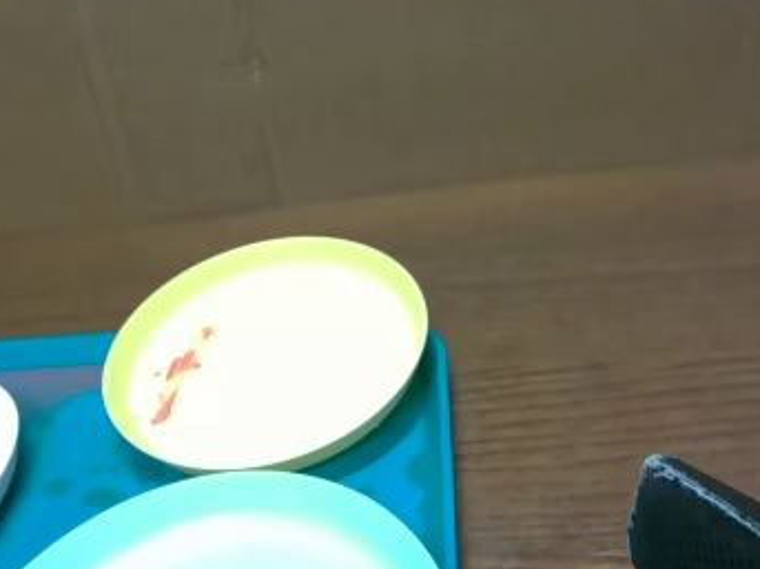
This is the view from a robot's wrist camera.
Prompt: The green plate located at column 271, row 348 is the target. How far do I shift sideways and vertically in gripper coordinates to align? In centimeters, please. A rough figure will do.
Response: Move 1cm to the left and 17cm down.

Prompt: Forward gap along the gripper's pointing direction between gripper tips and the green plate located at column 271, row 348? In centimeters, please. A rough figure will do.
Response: Close to 29cm.

